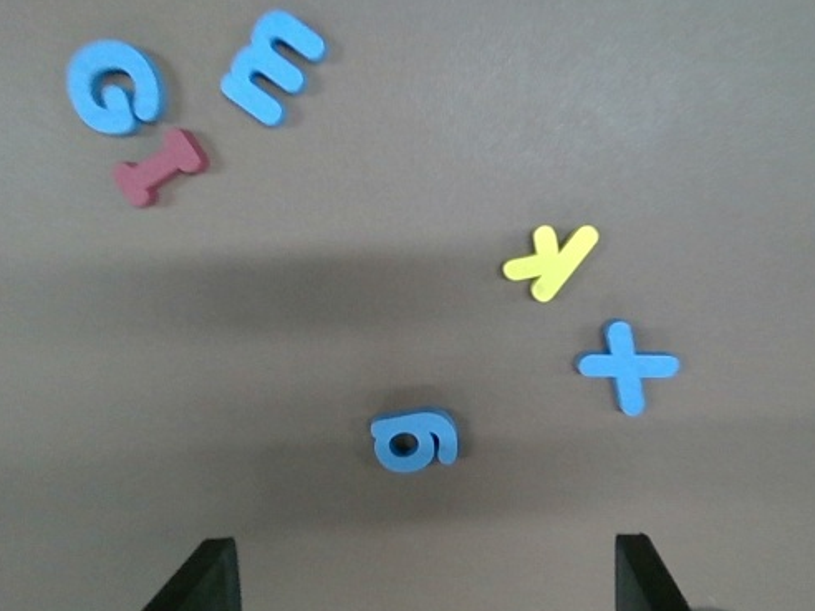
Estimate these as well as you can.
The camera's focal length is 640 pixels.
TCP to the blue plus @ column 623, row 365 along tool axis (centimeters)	8.3
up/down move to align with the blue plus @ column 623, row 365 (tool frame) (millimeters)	up: 31
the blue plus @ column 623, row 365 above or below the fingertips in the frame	above
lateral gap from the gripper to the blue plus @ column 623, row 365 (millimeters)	right: 70
